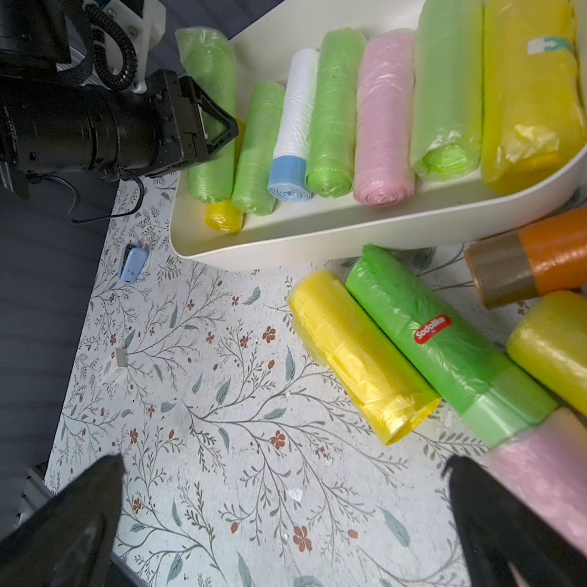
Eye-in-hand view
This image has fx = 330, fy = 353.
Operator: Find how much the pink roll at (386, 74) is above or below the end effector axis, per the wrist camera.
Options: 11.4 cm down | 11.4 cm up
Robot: 11.4 cm up
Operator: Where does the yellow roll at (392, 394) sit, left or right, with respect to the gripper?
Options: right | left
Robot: right
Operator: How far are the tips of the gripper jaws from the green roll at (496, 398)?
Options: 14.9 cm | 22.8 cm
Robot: 14.9 cm
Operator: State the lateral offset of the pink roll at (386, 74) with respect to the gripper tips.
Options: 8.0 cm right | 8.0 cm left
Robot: 8.0 cm right
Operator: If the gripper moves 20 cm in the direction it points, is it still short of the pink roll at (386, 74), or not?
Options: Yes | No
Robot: Yes
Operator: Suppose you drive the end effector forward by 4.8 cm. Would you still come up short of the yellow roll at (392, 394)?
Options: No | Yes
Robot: Yes
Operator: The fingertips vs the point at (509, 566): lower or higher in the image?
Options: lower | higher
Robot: higher
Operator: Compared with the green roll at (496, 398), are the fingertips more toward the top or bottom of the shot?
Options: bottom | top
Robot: bottom
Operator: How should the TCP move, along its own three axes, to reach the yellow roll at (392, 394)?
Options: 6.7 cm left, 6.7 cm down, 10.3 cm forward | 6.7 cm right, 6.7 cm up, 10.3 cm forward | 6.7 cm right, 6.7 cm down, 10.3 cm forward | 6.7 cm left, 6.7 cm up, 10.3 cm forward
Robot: 6.7 cm right, 6.7 cm down, 10.3 cm forward
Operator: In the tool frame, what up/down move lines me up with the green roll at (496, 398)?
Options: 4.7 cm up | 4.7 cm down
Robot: 4.7 cm down
